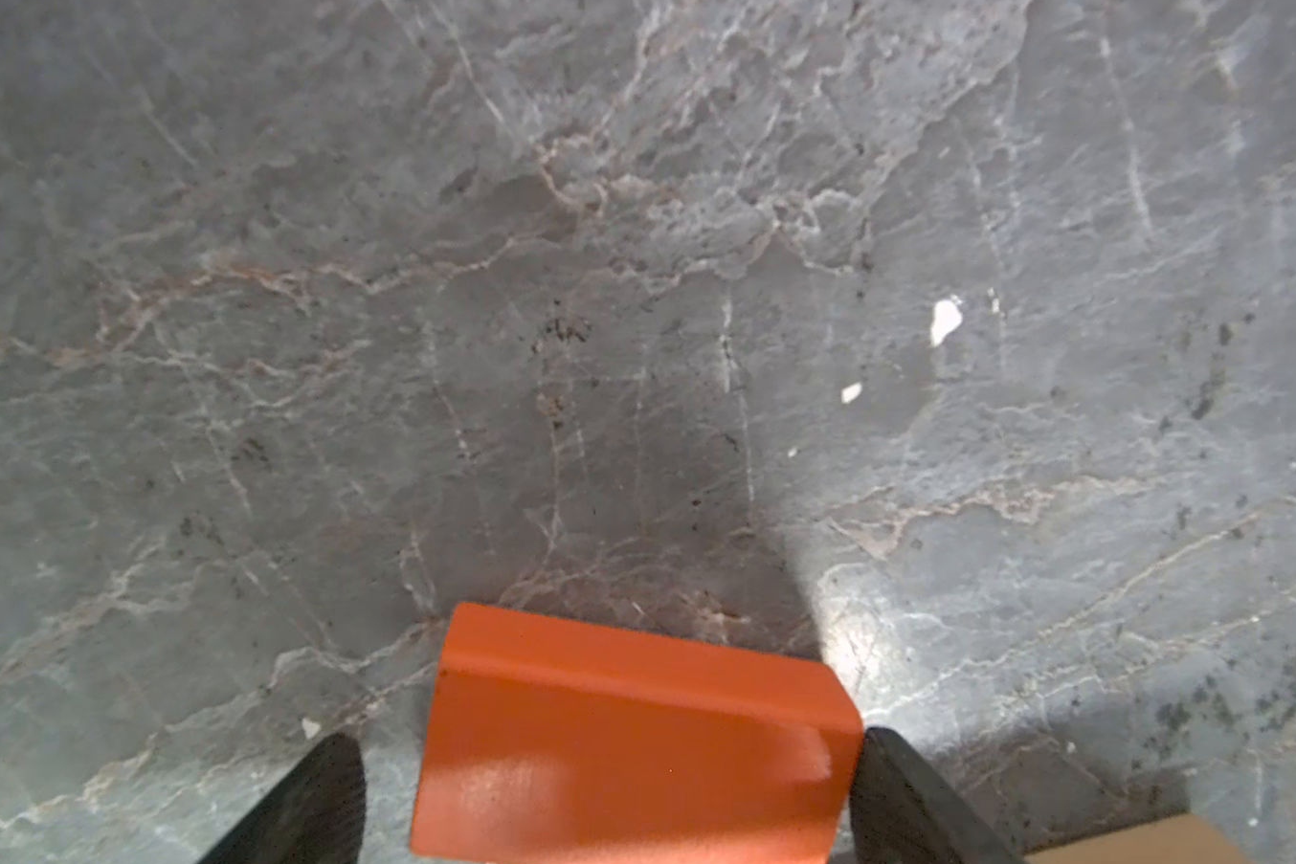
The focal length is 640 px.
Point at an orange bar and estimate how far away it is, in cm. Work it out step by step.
Pixel: (633, 757)
Endpoints: (429, 726), (845, 797)
Size in the image = √((845 − 429)² + (797 − 726)²) = 422 px
Actual size ≈ 5.9 cm
Distance = focal length × actual size ÷ size in the image = 640 × 5.9 ÷ 422 = 8.9 cm
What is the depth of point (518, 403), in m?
0.092
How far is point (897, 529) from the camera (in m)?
0.100
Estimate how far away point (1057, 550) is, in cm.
10.3
